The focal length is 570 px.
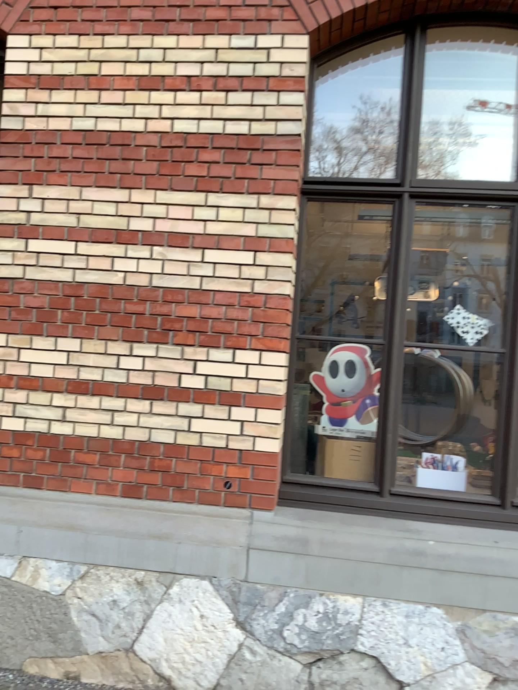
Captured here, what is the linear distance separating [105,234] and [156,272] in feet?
1.09

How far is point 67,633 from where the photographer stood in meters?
2.78

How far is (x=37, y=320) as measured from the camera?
293 centimetres

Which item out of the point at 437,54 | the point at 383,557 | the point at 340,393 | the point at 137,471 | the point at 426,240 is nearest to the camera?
the point at 383,557

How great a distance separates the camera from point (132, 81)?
2.88 metres

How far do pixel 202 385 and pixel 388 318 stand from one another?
1021 mm

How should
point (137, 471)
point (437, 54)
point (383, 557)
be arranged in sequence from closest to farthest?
point (383, 557) → point (137, 471) → point (437, 54)

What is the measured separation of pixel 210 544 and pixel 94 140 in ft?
6.85

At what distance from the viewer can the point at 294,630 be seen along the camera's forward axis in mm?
2629

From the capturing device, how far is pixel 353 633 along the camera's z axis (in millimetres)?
2598

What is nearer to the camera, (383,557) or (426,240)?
(383,557)

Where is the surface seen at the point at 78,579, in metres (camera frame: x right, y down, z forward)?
(-0.87, 1.17, 2.76)

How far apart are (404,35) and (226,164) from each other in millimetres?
1172

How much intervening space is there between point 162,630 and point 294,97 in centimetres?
269

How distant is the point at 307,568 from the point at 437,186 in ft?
6.54

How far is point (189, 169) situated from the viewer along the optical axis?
2.84 metres

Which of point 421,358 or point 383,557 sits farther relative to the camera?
point 421,358

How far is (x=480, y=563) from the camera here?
8.41 ft

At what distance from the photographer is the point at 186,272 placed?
9.30ft

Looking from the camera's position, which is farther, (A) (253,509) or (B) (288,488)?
(B) (288,488)

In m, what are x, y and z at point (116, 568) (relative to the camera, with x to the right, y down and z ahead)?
(-0.68, 1.11, 2.75)

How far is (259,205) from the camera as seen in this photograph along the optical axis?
2791 millimetres

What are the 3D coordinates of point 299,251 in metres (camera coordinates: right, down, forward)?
(0.22, -0.45, 2.98)
